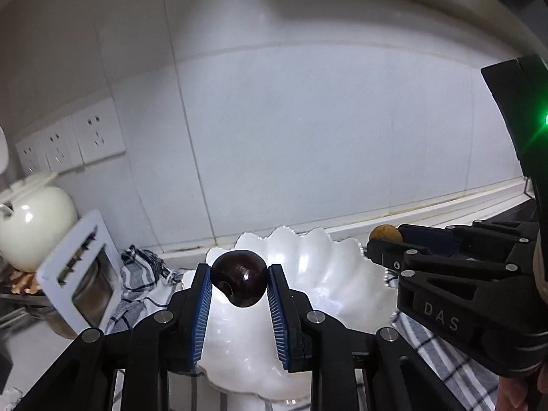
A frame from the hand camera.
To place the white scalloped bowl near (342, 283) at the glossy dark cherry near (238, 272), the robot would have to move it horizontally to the left in the image.
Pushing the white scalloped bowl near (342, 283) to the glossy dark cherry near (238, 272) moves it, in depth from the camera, closer
